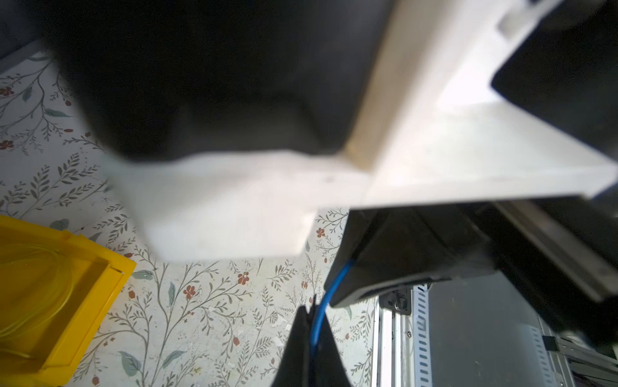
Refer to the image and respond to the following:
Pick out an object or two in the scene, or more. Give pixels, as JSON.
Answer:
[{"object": "thin blue wire", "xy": [323, 302]}]

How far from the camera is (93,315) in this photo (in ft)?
0.798

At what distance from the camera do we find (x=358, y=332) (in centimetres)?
38.4

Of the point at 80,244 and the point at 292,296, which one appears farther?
the point at 292,296

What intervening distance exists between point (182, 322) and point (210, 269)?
0.071 m

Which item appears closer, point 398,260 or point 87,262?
point 398,260

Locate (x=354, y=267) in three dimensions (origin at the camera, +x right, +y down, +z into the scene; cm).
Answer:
(2.1, 3.2, 10.2)

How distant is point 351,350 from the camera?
36.7 centimetres

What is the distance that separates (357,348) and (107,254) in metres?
0.386

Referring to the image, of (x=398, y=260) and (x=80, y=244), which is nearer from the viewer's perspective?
(x=398, y=260)

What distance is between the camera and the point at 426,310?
458mm

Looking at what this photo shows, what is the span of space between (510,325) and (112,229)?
845mm

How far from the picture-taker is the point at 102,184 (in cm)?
33.0

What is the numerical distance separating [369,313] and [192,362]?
0.961 ft

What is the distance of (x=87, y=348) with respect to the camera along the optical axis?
0.238m

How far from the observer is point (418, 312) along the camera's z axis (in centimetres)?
44.9

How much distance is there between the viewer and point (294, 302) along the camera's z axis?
36.3 centimetres

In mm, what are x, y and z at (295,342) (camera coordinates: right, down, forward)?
(-4, 46, 72)
